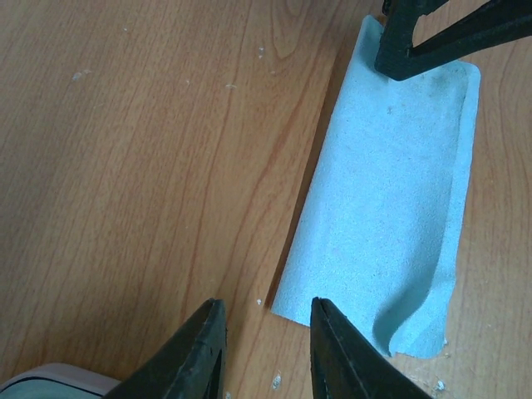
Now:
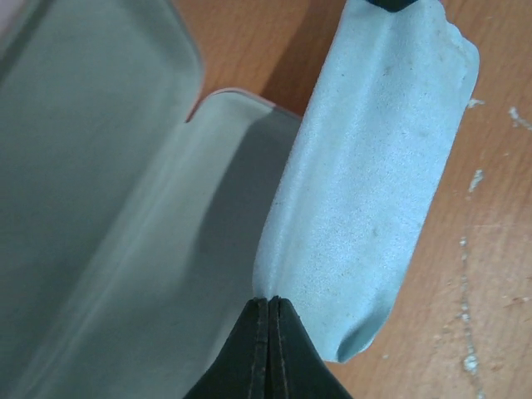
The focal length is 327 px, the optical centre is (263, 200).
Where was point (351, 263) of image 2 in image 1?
moved
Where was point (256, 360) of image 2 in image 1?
on the gripper
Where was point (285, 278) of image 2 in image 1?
moved
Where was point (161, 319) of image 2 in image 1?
out of view
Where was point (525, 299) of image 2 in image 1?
out of view
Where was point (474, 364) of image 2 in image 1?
out of view
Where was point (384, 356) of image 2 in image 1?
out of view
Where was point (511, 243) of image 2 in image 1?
out of view
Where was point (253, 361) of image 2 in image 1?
on the gripper
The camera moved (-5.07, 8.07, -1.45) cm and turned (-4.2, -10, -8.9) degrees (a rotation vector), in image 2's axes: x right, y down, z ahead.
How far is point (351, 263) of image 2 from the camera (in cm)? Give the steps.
In image 1: it moved, so can't triangulate
Depth by eye: about 11.6 cm
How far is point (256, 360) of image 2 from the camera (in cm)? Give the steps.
In image 1: it moves with the camera, so can't triangulate
Depth by eye: about 6.4 cm
